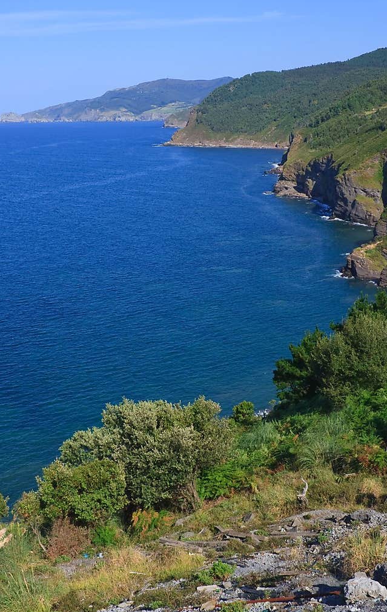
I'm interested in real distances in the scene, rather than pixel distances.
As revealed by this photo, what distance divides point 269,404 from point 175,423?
26138mm

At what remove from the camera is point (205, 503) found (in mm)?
20266

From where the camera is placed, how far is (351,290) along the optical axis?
242 ft

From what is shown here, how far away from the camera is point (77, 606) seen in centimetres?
1217

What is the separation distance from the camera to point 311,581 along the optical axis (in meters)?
11.6

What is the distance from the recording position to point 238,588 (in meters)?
12.0

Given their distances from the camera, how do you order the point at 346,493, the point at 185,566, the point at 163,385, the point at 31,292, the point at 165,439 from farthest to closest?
the point at 31,292 → the point at 163,385 → the point at 165,439 → the point at 346,493 → the point at 185,566

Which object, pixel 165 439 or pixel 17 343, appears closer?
pixel 165 439

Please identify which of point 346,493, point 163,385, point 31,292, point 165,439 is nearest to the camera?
point 346,493

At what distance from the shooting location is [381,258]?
261 ft

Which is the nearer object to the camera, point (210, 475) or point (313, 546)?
point (313, 546)

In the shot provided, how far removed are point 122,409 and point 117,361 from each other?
30.6m

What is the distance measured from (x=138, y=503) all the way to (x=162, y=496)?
0.83 meters

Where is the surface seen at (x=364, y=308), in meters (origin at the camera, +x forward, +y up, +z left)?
(37.33, -0.16, -10.22)

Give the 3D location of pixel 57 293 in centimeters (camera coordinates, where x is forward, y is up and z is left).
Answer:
(7114, 135, 1561)

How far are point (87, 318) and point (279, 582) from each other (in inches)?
2069

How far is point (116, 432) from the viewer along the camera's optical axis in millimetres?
21905

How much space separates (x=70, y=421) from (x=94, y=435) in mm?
23019

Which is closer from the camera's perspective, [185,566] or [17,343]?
[185,566]

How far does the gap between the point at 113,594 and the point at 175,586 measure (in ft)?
4.23

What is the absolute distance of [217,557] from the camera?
14.4 m

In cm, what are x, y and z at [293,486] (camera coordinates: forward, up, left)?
(1887, -548, -303)

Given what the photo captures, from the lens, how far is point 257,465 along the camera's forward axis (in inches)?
890
